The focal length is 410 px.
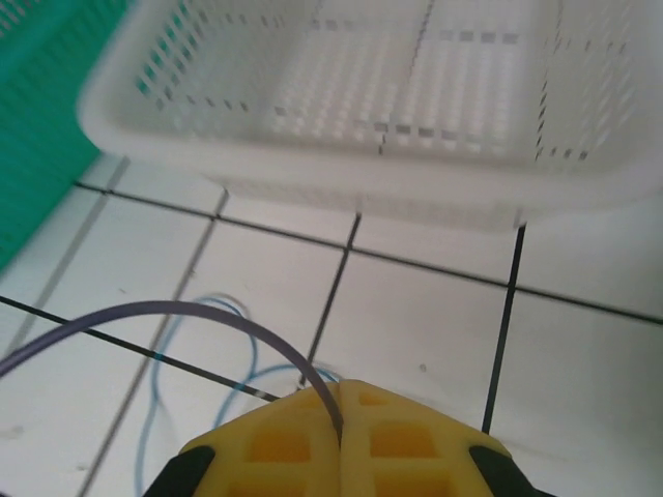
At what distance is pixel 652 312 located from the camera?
0.21 m

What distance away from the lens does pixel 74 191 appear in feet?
1.06

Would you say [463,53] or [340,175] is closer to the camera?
[340,175]

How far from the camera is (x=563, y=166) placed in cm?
24.1

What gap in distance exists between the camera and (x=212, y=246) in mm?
279

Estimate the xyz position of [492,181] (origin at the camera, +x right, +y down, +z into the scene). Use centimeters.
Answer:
(5.8, -2.6, 14.7)

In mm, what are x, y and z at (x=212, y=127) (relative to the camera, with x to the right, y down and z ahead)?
(-78, -82, 269)

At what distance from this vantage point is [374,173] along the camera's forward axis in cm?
15.8

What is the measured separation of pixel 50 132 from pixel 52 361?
0.15 meters

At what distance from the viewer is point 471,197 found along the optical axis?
0.15 meters

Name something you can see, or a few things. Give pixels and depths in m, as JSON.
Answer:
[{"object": "white basket", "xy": [342, 167], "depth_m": 0.162}]

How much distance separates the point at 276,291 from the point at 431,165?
0.14 metres

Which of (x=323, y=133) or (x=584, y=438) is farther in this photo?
(x=323, y=133)

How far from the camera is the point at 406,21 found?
0.33 metres

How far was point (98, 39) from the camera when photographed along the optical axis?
272 millimetres

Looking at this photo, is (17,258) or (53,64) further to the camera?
(17,258)

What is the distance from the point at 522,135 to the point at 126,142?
0.24 m

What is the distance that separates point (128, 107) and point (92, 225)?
137mm
